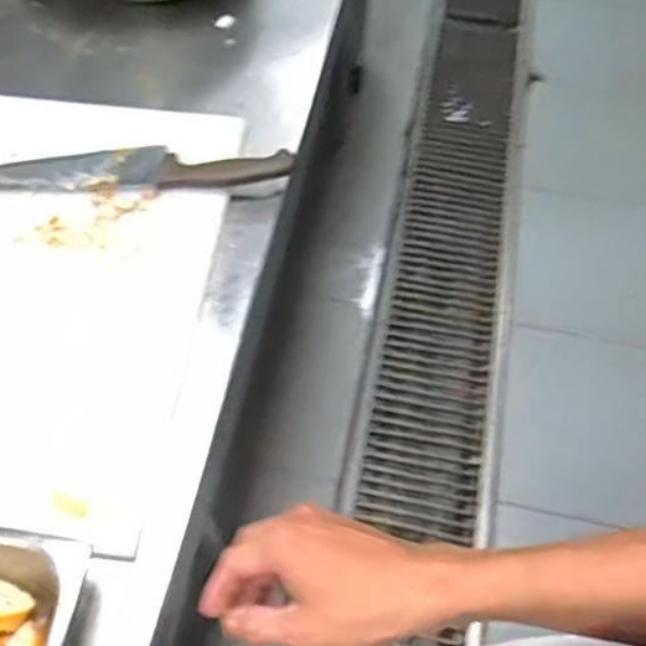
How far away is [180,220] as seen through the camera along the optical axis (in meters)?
0.72

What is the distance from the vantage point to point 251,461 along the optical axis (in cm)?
142.4

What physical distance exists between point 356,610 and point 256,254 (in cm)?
38.7

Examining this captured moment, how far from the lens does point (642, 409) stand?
1.76 metres

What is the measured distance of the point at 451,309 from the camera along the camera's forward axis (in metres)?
1.76

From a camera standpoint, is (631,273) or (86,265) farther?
(631,273)

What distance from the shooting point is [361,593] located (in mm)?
425

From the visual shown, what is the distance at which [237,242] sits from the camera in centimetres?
72.7

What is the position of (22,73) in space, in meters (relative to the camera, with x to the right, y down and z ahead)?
(-0.365, -0.303, 0.870)

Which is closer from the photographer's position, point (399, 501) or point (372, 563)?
point (372, 563)

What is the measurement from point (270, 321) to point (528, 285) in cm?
62.2

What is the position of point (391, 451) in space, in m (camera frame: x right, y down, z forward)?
(0.144, 0.269, 1.585)

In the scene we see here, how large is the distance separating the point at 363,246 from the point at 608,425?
713 mm

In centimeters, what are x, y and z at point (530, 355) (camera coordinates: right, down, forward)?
(48.4, 7.3, 173.4)

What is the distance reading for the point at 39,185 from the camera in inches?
29.45

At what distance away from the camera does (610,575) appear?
407 millimetres

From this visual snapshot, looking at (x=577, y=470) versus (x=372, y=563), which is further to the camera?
(x=577, y=470)

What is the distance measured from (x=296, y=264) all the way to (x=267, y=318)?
151 millimetres

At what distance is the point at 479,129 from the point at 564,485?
3.523 feet

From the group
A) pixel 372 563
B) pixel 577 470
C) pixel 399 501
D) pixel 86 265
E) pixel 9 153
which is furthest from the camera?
pixel 577 470

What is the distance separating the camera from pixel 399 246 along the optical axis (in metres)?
1.87

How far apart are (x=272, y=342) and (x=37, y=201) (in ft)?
2.97

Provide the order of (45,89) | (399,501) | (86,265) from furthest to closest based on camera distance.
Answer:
1. (399,501)
2. (45,89)
3. (86,265)
